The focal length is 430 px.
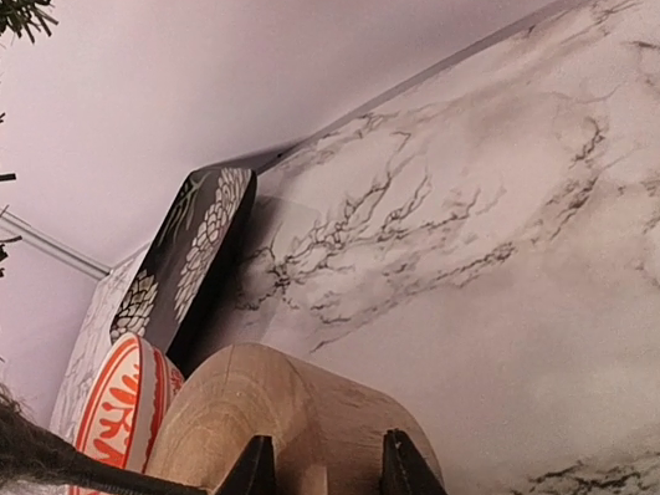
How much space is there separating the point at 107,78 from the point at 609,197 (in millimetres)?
374

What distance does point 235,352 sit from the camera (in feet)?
0.406

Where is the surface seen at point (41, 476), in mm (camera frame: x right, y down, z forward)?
(-61, 50, 68)

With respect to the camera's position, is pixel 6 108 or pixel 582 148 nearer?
pixel 582 148

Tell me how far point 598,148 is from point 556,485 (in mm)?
104

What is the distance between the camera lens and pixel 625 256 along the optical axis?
0.101 m

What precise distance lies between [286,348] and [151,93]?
0.255m

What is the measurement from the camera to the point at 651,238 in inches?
3.80

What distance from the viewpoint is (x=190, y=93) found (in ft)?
1.056

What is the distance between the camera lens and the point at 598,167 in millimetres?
119

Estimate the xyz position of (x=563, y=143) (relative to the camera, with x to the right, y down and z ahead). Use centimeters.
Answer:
(8.3, -3.6, 13.4)

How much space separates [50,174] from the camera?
512mm

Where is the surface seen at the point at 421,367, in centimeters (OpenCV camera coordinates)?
(3.1, 4.1, 14.0)

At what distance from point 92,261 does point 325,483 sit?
0.891 meters

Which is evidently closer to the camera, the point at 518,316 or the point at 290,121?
the point at 518,316

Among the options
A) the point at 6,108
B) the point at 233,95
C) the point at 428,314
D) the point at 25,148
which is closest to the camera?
the point at 428,314

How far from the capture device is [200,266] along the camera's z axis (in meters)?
0.323

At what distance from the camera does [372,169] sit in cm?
22.0

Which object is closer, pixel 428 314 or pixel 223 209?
pixel 428 314

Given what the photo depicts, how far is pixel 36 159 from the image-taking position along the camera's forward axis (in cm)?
48.1

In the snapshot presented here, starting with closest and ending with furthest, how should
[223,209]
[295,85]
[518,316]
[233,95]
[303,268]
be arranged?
[518,316], [303,268], [295,85], [233,95], [223,209]

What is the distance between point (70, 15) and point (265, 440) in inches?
13.36

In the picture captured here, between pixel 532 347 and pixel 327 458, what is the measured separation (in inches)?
2.71
